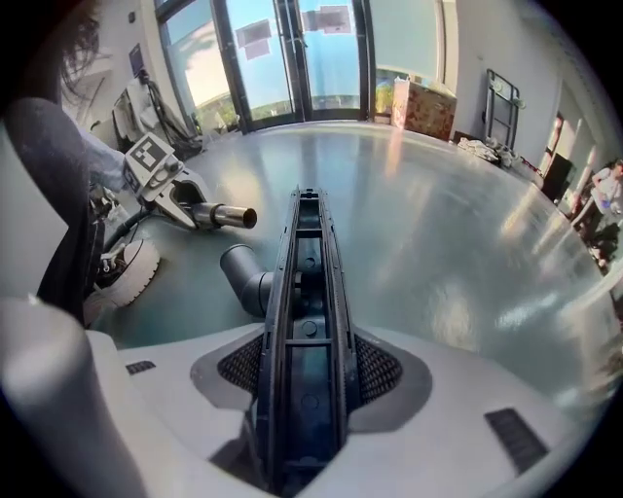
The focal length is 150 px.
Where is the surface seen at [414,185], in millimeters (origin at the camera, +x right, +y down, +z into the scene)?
(244, -156, 288)

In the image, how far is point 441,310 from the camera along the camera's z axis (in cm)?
12.1

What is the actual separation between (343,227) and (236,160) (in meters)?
0.681

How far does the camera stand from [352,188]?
28.8 centimetres

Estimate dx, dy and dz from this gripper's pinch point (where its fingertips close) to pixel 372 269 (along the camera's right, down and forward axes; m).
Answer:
(0.080, -0.031, 0.058)

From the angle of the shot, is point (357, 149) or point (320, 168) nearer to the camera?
point (320, 168)

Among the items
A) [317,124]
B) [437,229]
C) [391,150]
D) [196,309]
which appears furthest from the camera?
[317,124]

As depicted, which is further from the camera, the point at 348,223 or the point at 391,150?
the point at 391,150

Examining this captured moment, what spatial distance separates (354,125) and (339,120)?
0.615 m

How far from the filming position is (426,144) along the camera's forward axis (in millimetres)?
660

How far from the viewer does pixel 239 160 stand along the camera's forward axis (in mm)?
579

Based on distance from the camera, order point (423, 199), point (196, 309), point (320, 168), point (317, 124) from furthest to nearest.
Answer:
point (317, 124) → point (320, 168) → point (423, 199) → point (196, 309)

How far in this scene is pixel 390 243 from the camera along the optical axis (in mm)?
187

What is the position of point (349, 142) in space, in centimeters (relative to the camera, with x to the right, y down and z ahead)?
(18.6, -51.2, 58.8)

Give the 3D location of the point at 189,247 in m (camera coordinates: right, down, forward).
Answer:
(-0.222, -0.007, 0.226)

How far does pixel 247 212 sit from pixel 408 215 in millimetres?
262

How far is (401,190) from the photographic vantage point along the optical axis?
0.901 feet

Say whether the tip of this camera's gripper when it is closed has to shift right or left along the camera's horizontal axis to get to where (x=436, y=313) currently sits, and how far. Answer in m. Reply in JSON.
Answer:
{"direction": "right", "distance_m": 0.141}

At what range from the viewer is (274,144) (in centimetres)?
69.8

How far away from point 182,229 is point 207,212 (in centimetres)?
12.1

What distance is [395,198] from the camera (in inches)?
10.02

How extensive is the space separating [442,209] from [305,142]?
2.264 ft

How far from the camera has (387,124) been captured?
1.295 metres

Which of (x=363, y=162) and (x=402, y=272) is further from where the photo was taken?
(x=363, y=162)

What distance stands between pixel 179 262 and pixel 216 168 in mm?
566

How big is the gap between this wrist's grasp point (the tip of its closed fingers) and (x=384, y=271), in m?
0.112
